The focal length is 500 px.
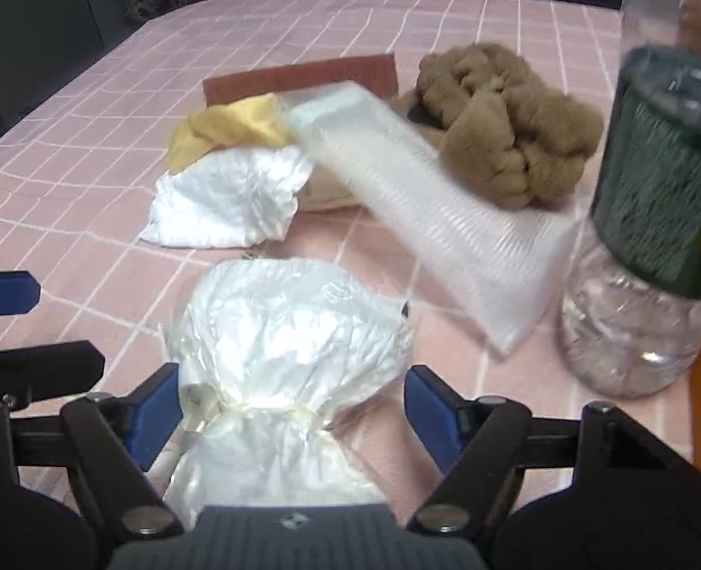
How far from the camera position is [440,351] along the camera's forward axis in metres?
0.204

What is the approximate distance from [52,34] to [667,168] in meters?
2.679

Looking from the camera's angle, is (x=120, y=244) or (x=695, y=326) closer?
(x=695, y=326)

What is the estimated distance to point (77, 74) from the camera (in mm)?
2167

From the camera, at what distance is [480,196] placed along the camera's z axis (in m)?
0.243

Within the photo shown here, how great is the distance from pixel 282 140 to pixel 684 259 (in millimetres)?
175

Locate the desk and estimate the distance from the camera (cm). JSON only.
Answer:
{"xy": [50, 151], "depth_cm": 36.6}

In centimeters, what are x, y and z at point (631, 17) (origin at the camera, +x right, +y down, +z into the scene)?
(7.6, -6.8, 10.5)

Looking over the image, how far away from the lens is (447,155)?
9.52 inches

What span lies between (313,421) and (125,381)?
124mm

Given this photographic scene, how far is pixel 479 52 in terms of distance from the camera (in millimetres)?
267

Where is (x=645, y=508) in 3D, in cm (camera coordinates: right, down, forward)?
(4.1, 3.1, 5.6)

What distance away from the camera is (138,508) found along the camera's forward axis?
2.36 inches

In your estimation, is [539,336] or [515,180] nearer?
[539,336]

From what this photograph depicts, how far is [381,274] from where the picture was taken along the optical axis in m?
0.235

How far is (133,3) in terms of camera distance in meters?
2.274

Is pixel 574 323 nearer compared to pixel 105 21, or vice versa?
pixel 574 323

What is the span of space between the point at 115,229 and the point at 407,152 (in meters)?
0.177
